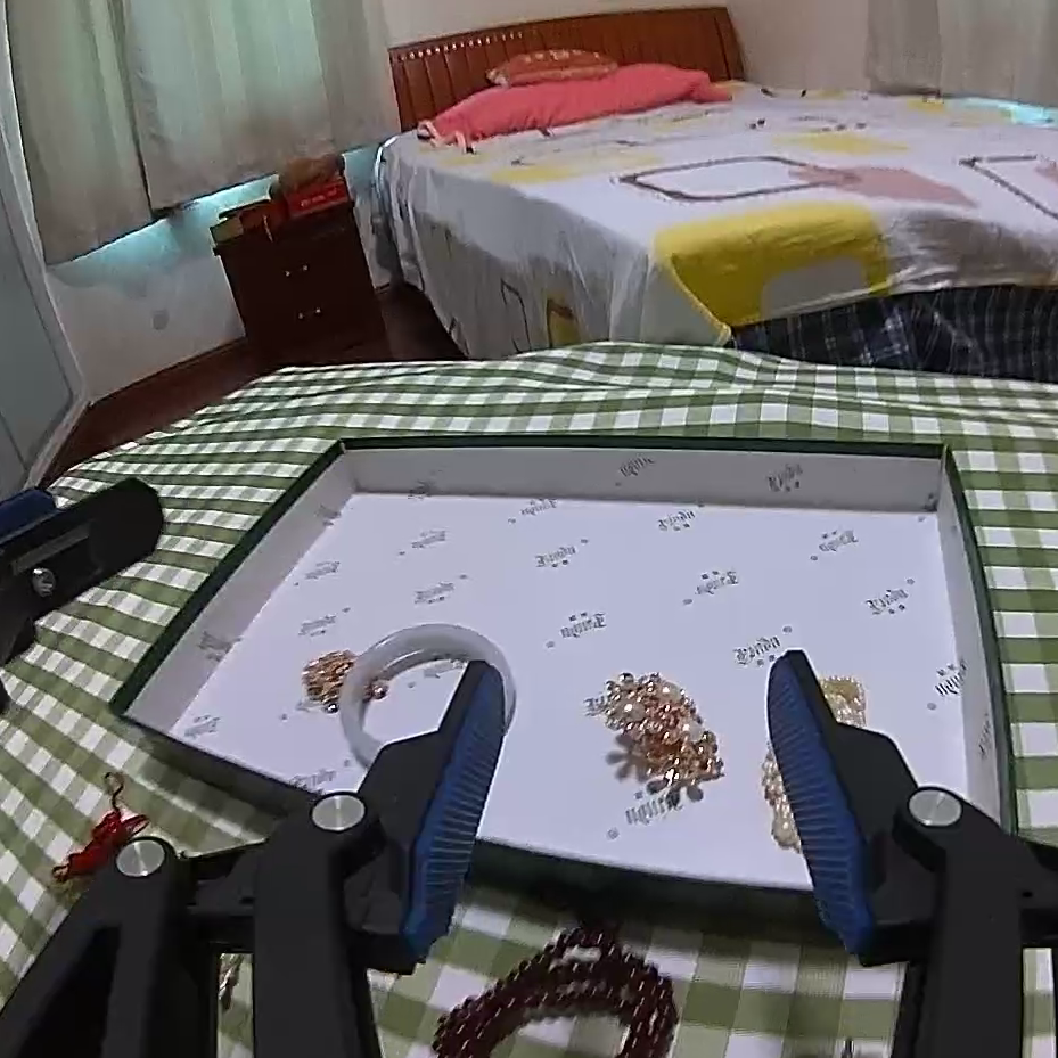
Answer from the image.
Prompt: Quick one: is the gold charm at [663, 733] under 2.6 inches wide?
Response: yes

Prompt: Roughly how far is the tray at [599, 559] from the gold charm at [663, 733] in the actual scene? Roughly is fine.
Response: 4 inches

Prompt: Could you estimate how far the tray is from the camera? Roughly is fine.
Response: 13 inches

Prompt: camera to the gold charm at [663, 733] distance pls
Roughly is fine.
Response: 9 inches

